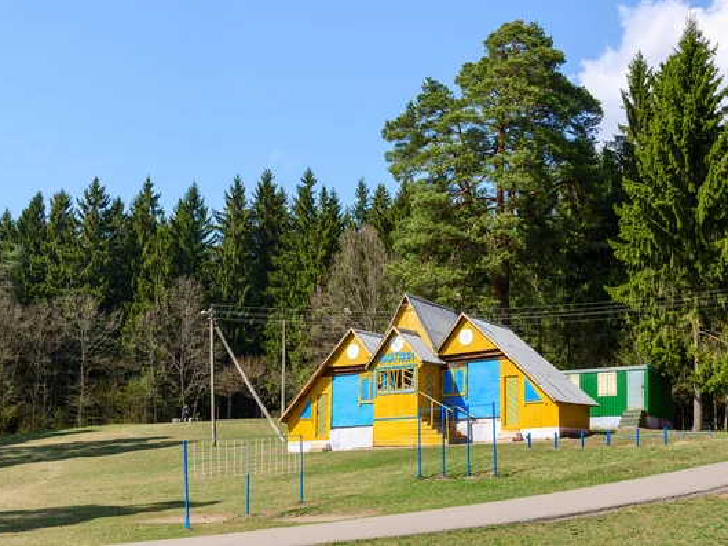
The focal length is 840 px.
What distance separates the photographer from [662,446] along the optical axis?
2673cm

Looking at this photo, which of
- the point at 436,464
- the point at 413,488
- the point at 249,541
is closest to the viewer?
the point at 249,541

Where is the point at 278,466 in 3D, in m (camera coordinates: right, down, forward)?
(-3.62, 8.23, 35.69)

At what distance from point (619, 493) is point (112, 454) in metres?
34.3

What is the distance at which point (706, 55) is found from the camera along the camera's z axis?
4362 cm

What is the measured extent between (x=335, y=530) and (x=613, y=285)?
3929 centimetres

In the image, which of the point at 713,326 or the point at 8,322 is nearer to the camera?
the point at 713,326

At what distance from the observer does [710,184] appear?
41005mm

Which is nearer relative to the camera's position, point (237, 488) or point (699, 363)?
point (237, 488)

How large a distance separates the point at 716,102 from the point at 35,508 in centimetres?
3699

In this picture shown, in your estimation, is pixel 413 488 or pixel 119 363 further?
pixel 119 363

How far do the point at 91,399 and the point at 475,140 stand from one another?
40112 millimetres

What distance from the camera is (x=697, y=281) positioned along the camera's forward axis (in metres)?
42.9

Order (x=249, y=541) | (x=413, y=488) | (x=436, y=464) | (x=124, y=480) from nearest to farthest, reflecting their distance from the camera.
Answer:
(x=249, y=541) → (x=413, y=488) → (x=436, y=464) → (x=124, y=480)

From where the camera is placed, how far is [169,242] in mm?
79418

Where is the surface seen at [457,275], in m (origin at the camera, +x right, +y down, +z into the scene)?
(5.41, 0.16, 48.55)

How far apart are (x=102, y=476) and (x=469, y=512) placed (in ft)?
85.3

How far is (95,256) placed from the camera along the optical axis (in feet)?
261

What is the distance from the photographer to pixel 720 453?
23.8m

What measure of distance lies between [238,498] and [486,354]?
15.0 meters

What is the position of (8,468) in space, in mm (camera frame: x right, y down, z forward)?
(-18474, 10169, 43918)

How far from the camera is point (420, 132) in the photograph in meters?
54.0

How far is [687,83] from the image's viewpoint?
43.9m
